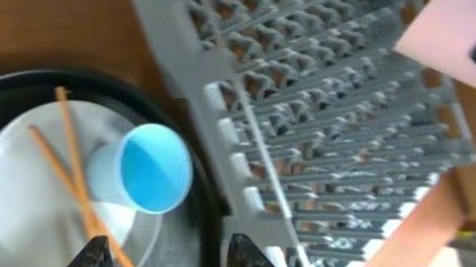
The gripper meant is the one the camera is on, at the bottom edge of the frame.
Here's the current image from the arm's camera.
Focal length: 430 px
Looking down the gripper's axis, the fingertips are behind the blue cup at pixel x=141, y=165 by 10.7 in.
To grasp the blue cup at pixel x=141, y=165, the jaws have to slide left.
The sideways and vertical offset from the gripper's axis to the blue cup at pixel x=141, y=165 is 1.2 in left and 6.3 in down.
